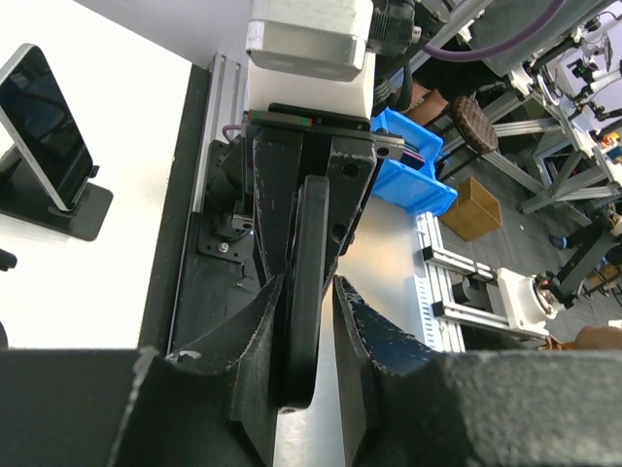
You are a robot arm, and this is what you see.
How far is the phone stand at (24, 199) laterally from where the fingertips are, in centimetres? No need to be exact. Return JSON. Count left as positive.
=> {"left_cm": 30}
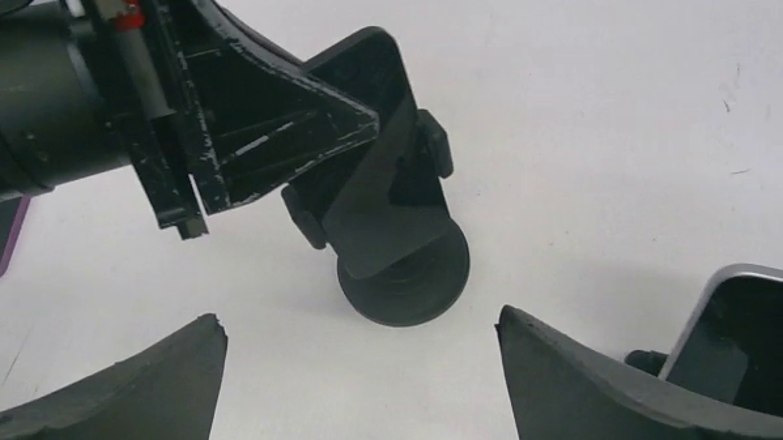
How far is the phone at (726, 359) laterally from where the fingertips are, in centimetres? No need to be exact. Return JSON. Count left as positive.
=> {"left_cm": -17}
